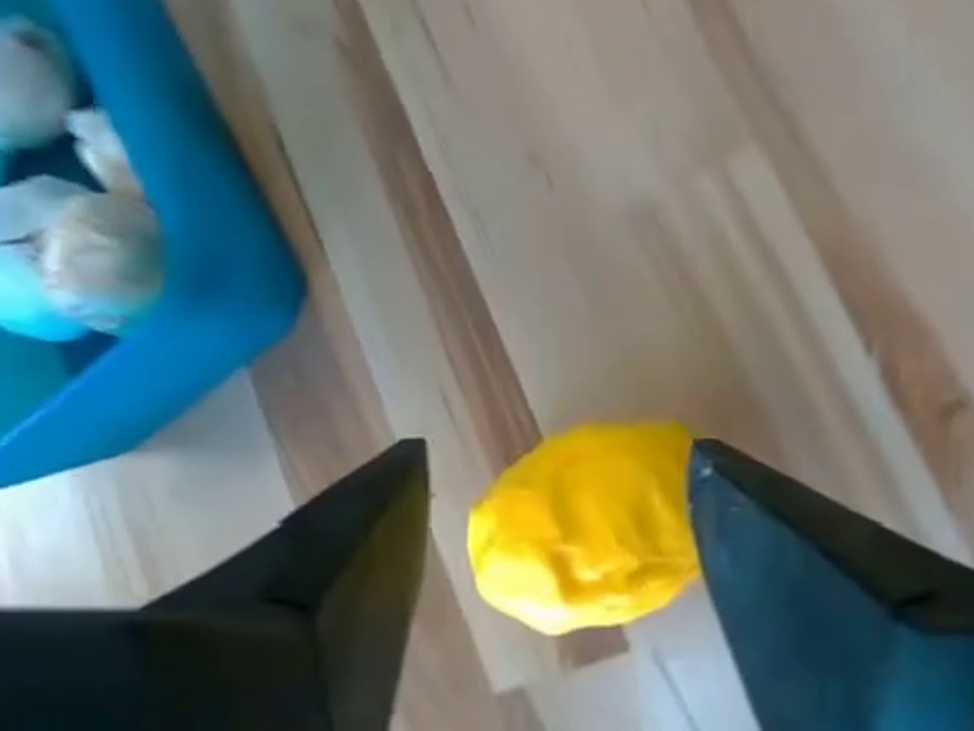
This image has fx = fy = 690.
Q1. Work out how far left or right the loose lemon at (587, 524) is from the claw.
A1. Right: 0.8 cm.

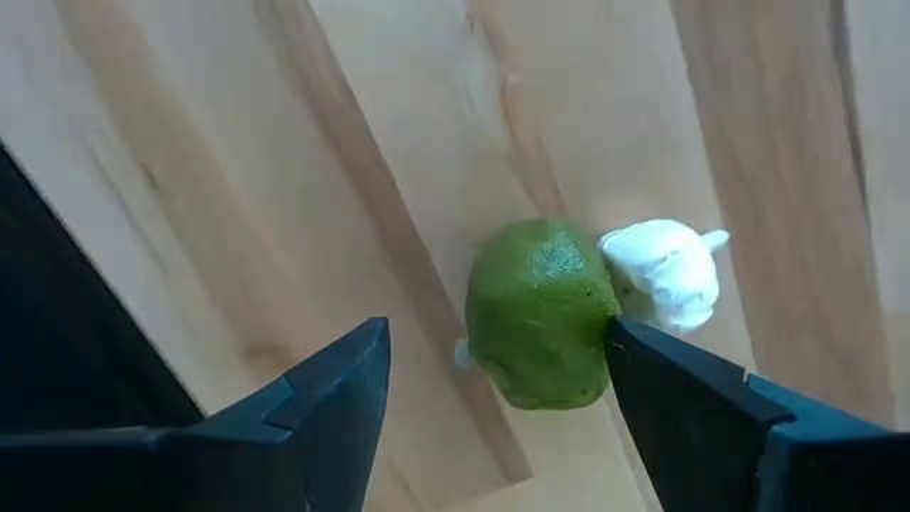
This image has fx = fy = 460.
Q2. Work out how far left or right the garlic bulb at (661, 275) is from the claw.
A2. Right: 4.1 cm.

